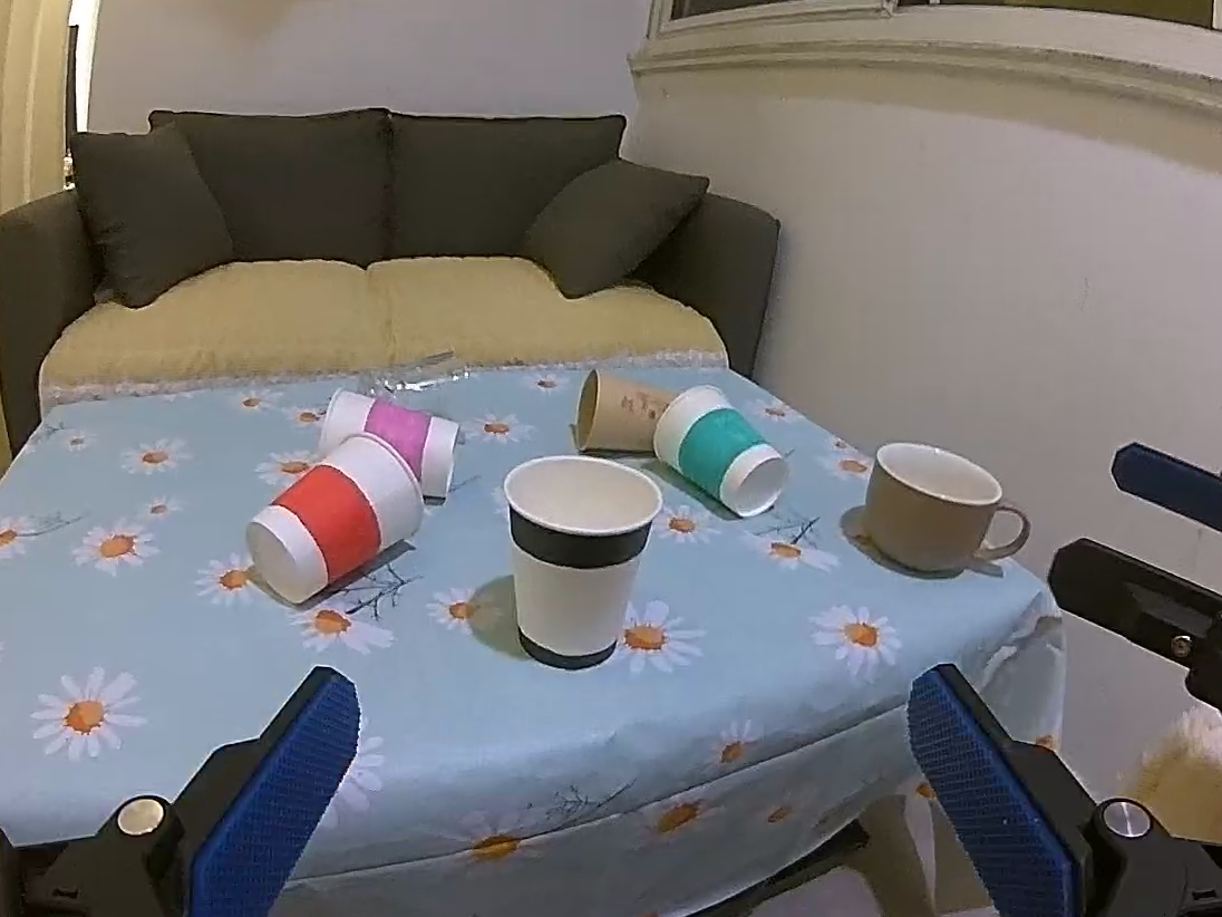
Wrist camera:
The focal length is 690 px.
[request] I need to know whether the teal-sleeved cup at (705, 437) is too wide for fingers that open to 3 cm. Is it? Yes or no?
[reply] yes
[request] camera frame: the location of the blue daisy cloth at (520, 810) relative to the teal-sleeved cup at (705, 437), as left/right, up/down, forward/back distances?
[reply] 10.5 cm left, 18.5 cm down, 22.5 cm back
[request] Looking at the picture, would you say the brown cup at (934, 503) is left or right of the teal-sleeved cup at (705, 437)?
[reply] right
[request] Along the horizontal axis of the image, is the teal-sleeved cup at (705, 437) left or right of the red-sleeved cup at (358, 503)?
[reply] right
